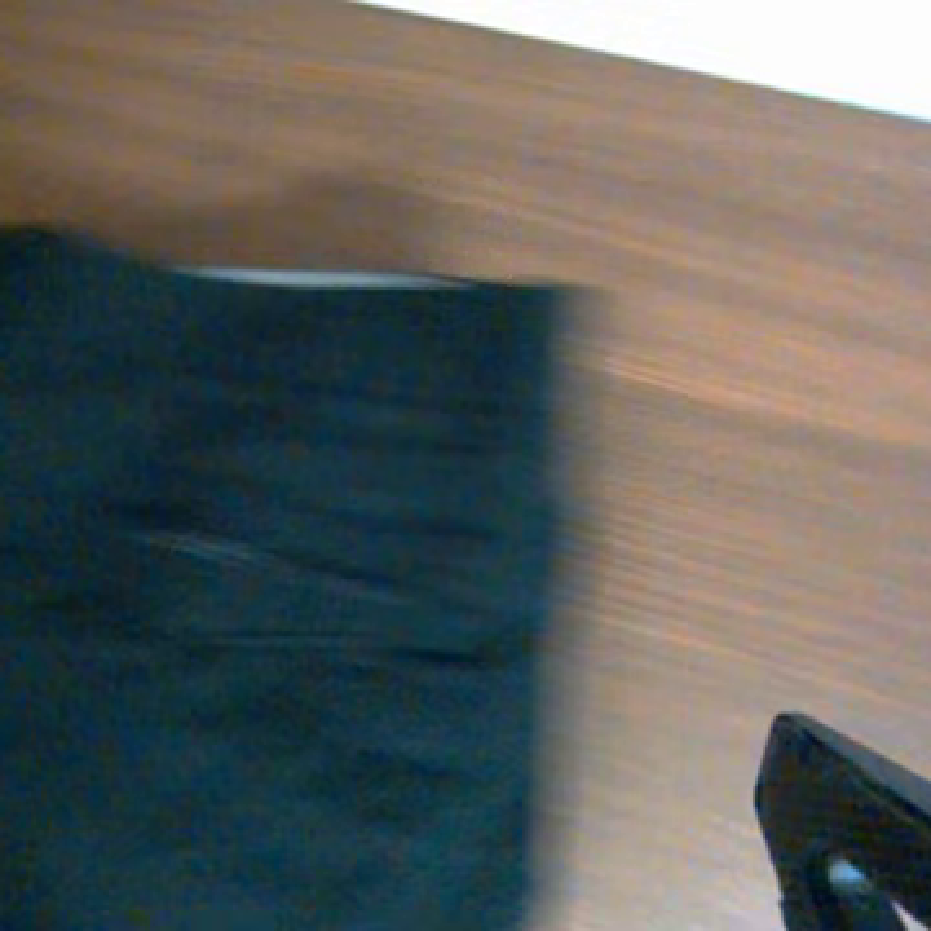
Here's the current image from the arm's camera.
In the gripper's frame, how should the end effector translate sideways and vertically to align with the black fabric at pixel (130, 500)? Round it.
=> The gripper should go 8 centimeters to the left and 7 centimeters down.
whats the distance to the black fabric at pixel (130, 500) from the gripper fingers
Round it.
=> About 22 centimeters straight-line.
